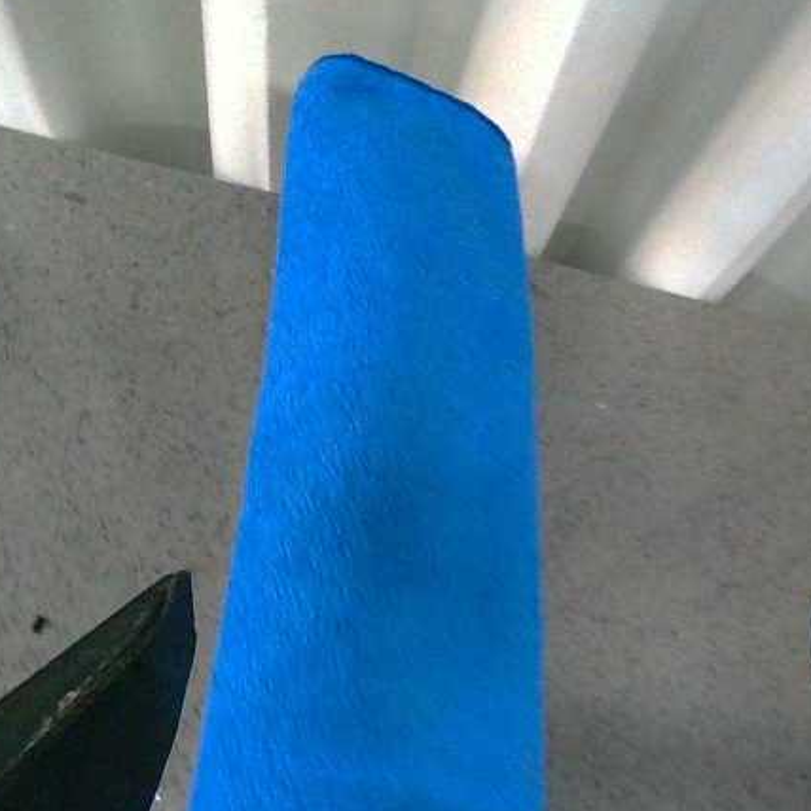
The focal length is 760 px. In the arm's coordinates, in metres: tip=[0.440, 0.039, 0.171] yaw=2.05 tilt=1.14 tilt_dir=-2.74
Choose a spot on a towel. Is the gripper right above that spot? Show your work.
Towel: pixel (372, 743)
Spot straight below the gripper: (373, 778)
Gap right in the picture ≈ -0.001 m
Gap up in the picture ≈ 0.009 m
Picture right, in the arm's axes = (cos(yaw), sin(yaw)) = (cos(2.05), sin(2.05)) = (-0.461, 0.887)
Picture up, in the arm's axes = (-sin(yaw), cos(yaw)) = (-0.887, -0.461)
Move = gap right * picture right + gap up * picture up = -0.001 * (-0.461, 0.887) + 0.009 * (-0.887, -0.461) = (-0.008, -0.005) m
New position = tip + move = (0.440, 0.039) + (-0.008, -0.005) = (0.432, 0.034) m
Distance to move = sqrt((-0.008)^2 + (-0.005)^2) = 0.009 m
Lined up (within 0.02 m)? 0.009 < 0.02, so yes
